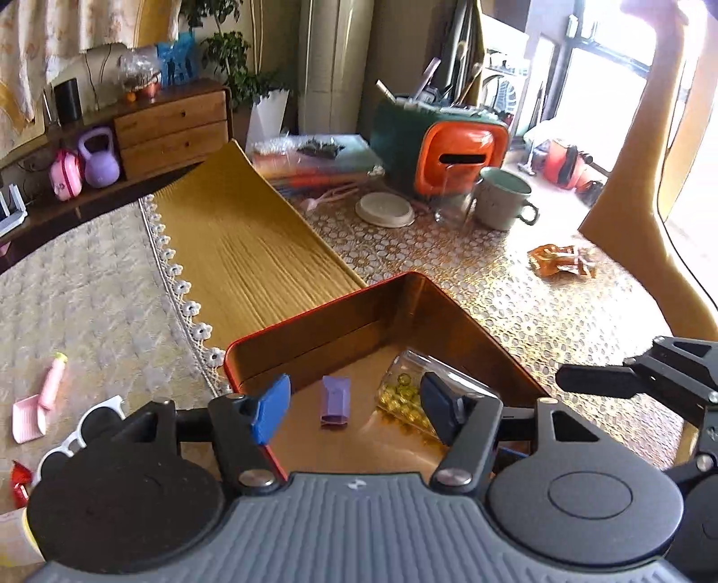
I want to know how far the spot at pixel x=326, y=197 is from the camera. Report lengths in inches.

19.1 inches

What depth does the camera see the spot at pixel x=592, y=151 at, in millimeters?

1877 millimeters

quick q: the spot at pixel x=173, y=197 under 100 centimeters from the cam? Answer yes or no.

Yes

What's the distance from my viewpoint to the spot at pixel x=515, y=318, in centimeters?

35.3 centimeters

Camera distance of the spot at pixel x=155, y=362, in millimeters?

266 millimeters

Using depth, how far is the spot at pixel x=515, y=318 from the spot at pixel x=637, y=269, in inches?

28.4 inches

